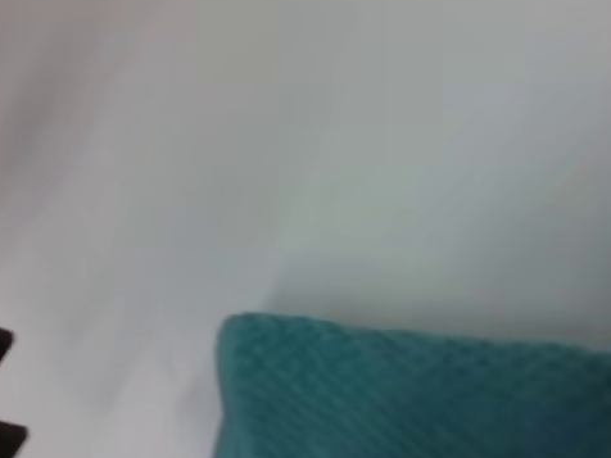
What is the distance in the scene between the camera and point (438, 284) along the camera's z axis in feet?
1.03

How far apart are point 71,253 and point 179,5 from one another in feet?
0.43

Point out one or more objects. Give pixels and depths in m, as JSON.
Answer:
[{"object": "towel", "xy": [431, 434], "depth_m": 0.263}]

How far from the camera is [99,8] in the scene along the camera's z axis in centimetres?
39.9

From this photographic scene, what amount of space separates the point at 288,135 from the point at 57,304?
135 millimetres

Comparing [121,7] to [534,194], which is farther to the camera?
[121,7]

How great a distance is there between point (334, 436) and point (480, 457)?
0.159 ft

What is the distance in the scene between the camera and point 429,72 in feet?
1.09

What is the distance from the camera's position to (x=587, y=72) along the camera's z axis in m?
0.31

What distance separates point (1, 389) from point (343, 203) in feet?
0.60

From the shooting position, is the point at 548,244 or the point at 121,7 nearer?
the point at 548,244

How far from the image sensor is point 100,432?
1.141 ft

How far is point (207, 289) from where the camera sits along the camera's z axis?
34.7cm

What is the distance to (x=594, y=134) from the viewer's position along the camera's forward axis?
0.31 meters

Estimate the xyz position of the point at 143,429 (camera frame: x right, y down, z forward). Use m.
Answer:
(-0.070, 0.086, 0.342)

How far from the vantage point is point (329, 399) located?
0.28m

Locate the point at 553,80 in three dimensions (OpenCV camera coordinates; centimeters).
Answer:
(9.5, -5.7, 31.4)
